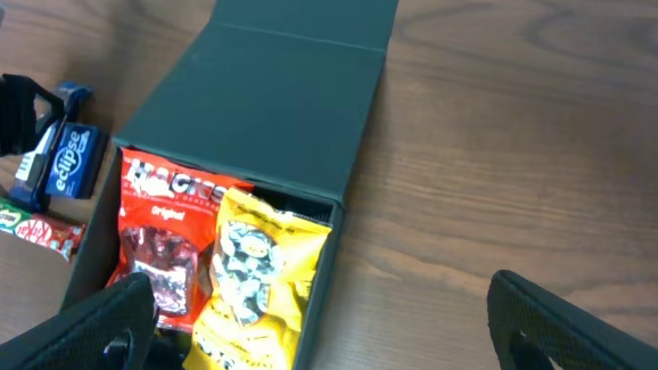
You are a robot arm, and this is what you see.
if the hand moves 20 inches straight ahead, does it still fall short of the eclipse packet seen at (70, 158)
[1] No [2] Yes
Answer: [1] No
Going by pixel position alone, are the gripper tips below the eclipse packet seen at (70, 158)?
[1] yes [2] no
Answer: [1] yes
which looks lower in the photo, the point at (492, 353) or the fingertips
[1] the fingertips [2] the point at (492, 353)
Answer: [2] the point at (492, 353)
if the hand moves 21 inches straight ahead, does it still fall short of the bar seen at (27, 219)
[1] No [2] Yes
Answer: [1] No
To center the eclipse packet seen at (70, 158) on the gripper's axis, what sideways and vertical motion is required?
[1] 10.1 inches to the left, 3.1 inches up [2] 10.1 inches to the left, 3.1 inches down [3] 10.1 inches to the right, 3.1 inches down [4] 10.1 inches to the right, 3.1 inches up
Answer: [2] 10.1 inches to the left, 3.1 inches down
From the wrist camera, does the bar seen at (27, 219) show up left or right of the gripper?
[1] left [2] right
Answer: [1] left
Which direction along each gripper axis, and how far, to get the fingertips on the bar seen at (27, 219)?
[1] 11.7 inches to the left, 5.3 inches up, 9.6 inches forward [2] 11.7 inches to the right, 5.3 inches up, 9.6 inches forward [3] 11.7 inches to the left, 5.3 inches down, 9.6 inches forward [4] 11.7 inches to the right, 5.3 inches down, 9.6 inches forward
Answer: [3] 11.7 inches to the left, 5.3 inches down, 9.6 inches forward
